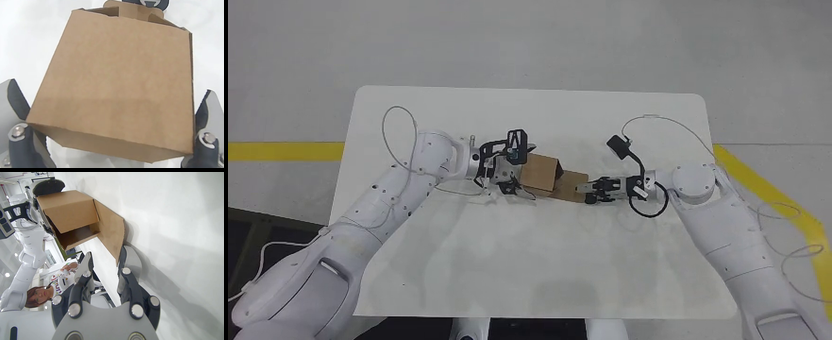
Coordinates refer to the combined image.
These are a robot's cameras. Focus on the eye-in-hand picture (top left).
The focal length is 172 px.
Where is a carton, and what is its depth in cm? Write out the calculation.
Position in the image: (117, 85)
Endpoints: (49, 65), (193, 94)
Apparent size = sqrt((193 - 49)^2 + (94 - 65)^2) = 147 px
Actual size ≈ 8.5 cm
Depth = focal length * actual size / apparent size = 172 * 8.5 / 147 = 9.9 cm
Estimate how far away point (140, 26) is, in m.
0.113
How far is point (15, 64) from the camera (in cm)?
18.8
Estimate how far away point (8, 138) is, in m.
0.075
